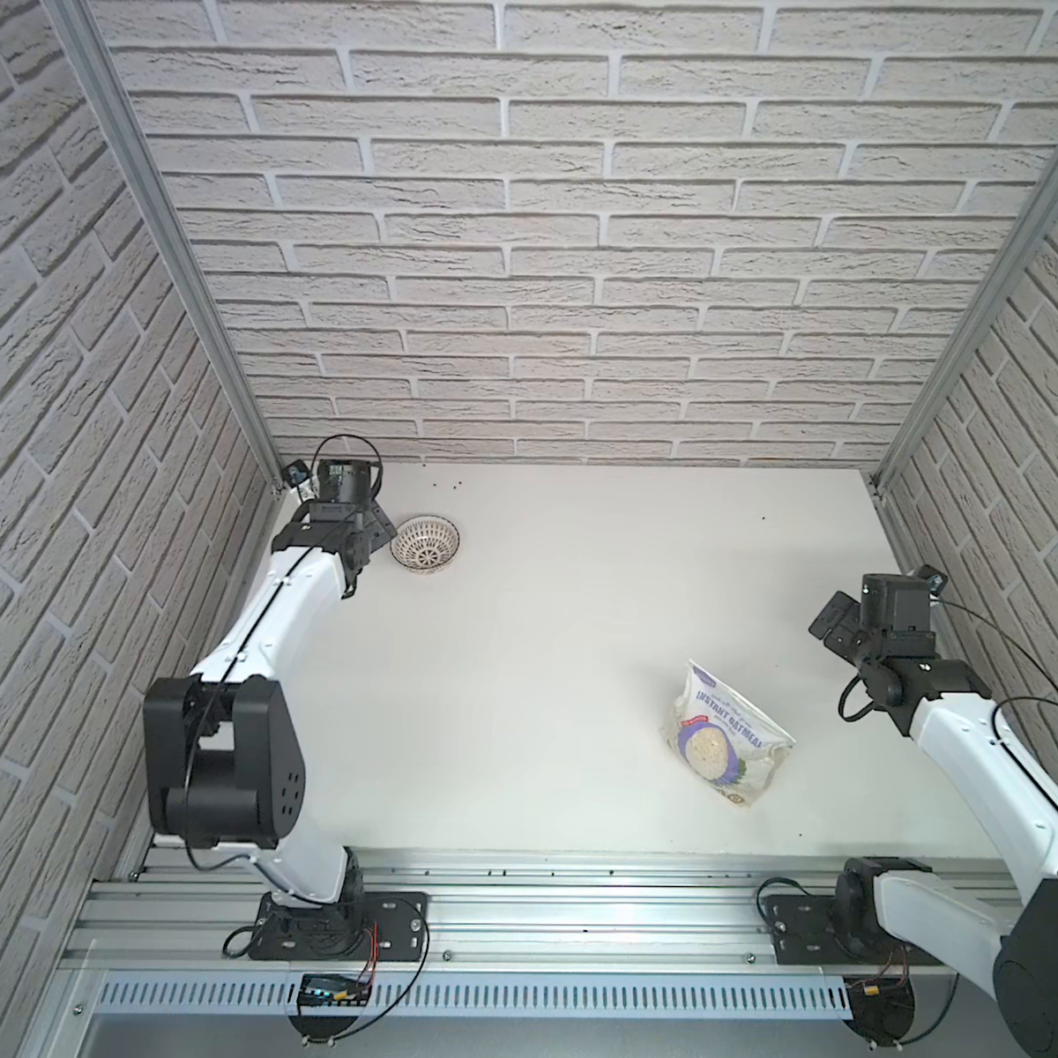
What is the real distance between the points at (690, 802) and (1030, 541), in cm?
59.6
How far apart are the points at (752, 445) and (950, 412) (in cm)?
32.3
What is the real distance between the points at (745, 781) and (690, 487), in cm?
60.5
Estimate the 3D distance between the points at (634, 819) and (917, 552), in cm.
73.5
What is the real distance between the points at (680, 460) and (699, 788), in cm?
62.8
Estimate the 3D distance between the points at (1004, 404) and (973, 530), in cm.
19.7
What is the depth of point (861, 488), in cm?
122.4
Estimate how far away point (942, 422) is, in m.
1.10
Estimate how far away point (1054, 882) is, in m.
0.42
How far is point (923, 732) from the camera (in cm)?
57.0
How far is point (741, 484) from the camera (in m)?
1.24
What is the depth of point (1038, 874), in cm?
43.6
